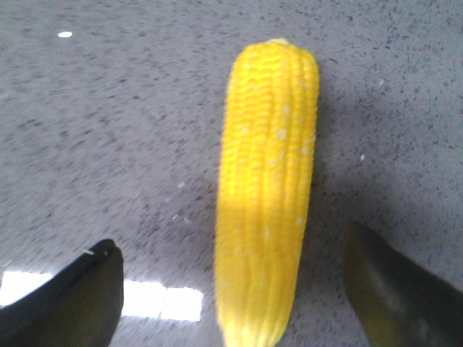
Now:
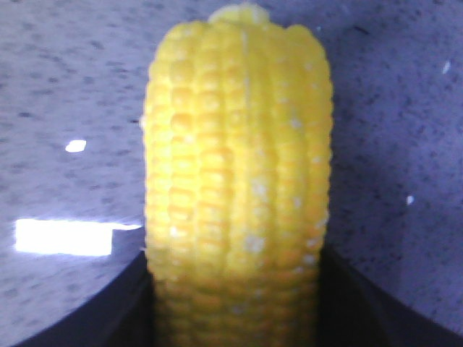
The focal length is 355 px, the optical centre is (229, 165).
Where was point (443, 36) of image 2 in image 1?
[379, 66]
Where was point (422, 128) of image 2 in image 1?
[370, 115]
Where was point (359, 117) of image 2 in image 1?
[333, 107]
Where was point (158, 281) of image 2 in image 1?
moved
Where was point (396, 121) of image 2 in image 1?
[354, 111]
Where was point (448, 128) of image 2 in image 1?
[384, 116]
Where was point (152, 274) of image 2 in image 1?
moved
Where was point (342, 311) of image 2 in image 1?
on the gripper
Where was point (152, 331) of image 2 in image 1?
on the gripper
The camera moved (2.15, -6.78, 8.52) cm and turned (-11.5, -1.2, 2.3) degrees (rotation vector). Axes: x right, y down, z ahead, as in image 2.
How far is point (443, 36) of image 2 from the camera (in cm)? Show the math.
In image 1: (379, 66)
Lens distortion: small
Corrected for the turn = (379, 66) rotated by (11.5, 1.2, -2.3) degrees = (395, -25)
Shift in y = -25 - 36 = -61 px
Pixels from centre = -25 - 165 = -190 px
Depth = (focal length · move down - pixels from centre · move ahead) / shift = (355 · (-6.78) - (-190) · 8.52) / (-61) = (-2406.9 - (-1618.8)) / (-61) = -788.1 / (-61) = 12.9 cm
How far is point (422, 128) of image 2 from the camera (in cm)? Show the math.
In image 1: (370, 115)
Lens distortion: small
Corrected for the turn = (370, 115) rotated by (11.5, 1.2, -2.3) degrees = (383, 32)
Shift in y = 32 - 128 = -96 px
Pixels from centre = 32 - 165 = -133 px
Depth = (focal length · move down - pixels from centre · move ahead) / shift = (355 · (-6.78) - (-133) · 8.52) / (-96) = (-2406.9 - (-1133.16)) / (-96) = -1273.74 / (-96) = 13.3 cm
